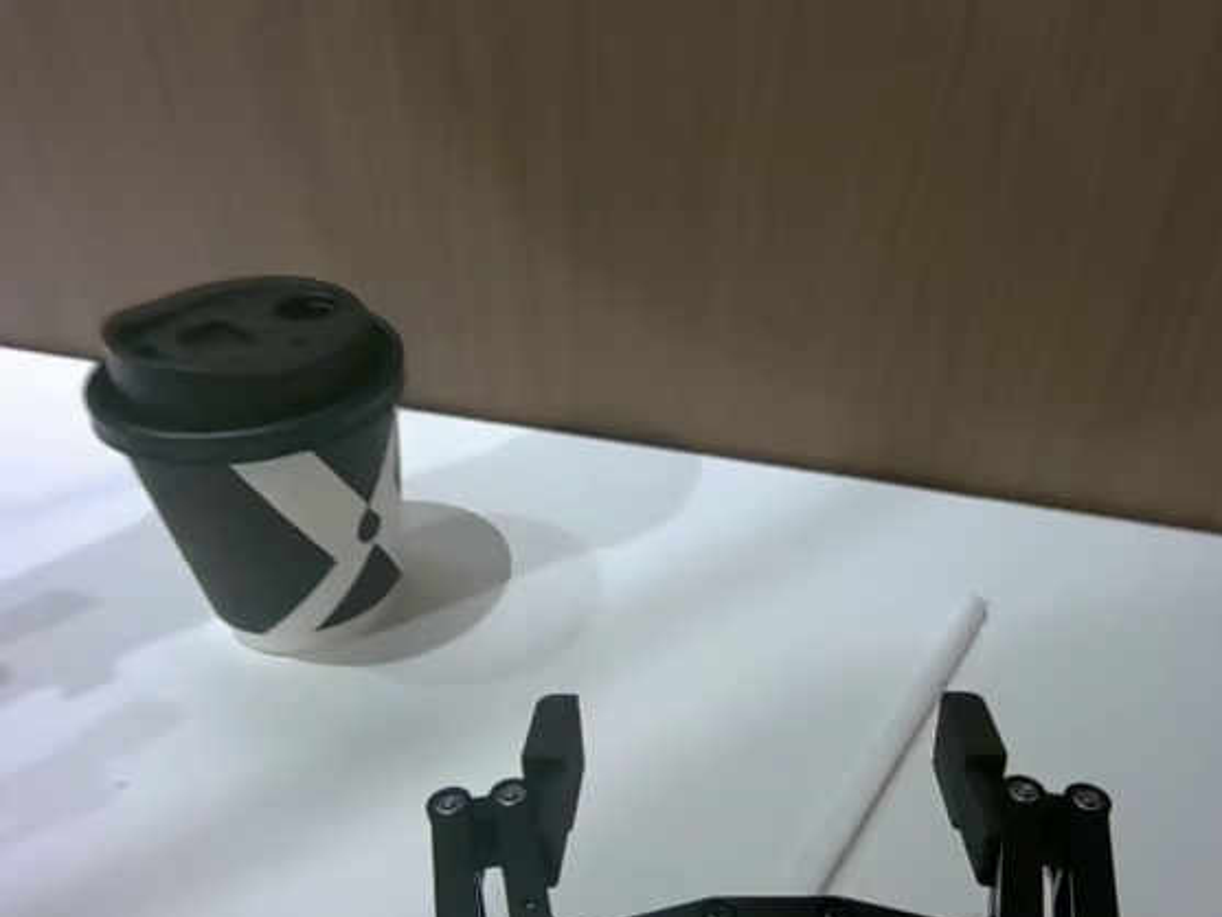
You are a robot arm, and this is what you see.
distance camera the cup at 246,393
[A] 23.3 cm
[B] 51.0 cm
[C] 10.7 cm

[A] 23.3 cm

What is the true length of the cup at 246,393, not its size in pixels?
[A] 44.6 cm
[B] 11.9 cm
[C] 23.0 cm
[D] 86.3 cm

[B] 11.9 cm

